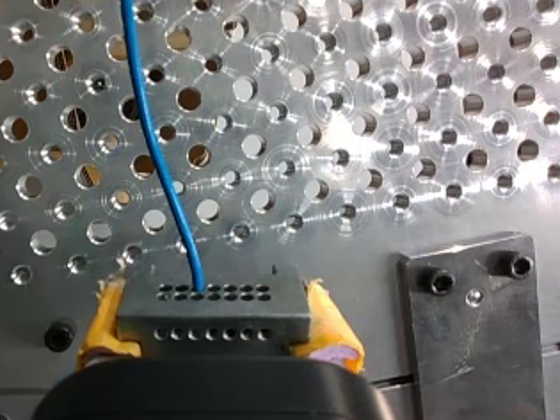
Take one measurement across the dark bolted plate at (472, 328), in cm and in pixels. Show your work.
True span ≈ 5.1 cm
Opposite edges: (409, 336), (538, 328)
Span in the image = sqrt((538 - 409)^2 + (336 - 328)^2) = 129 px
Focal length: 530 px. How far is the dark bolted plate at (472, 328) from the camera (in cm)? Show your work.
Distance from the camera = focal length * true span / span in the image = 530 * 5.1 / 129 = 21.0 cm
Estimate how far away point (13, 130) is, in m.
0.184
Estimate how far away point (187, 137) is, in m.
0.189
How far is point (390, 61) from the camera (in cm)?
19.0
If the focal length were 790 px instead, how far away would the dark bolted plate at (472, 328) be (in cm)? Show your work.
Distance from the camera = focal length * true span / span in the image = 790 * 5.1 / 129 = 31.2 cm
